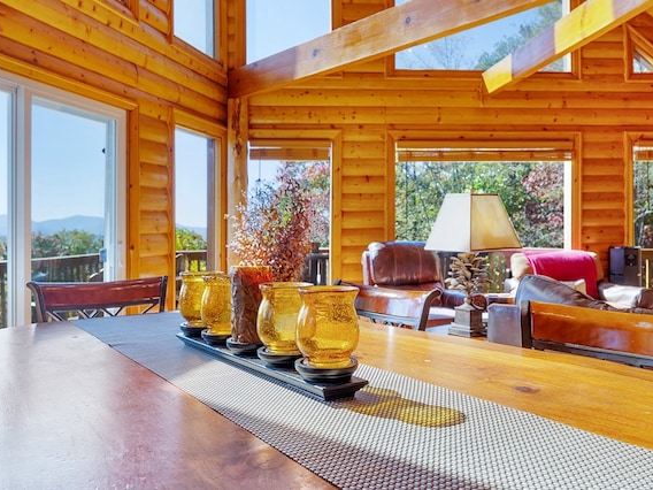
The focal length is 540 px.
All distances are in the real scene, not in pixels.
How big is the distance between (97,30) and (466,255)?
288 cm

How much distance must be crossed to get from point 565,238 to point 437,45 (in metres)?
2.60

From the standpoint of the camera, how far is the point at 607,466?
63 centimetres

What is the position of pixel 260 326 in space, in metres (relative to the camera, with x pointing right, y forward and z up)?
(-0.13, 1.05, -0.16)

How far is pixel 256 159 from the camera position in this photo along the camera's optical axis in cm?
568

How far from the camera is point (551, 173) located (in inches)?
246

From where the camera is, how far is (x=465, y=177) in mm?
6204

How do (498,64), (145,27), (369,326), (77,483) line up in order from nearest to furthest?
(77,483)
(369,326)
(145,27)
(498,64)

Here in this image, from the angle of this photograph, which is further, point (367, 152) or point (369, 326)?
point (367, 152)

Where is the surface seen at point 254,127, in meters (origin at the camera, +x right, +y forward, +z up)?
(-0.76, 5.74, 1.25)

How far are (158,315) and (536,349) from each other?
122cm

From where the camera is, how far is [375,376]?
1.05m

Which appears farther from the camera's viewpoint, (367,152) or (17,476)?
(367,152)

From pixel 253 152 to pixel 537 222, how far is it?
3368 millimetres

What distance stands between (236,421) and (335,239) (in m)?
5.00

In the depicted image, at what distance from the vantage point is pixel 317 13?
579cm

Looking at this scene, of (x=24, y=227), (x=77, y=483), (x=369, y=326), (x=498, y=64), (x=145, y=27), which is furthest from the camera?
(x=498, y=64)

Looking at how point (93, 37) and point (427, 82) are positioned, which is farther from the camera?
point (427, 82)

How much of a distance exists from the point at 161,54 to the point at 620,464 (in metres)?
4.56

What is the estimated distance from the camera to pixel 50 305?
1.86 metres

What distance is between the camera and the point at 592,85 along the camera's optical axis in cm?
594

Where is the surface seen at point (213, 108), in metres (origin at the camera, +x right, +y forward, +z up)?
(-1.11, 5.34, 1.34)

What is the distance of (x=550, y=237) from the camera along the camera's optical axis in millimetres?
6265
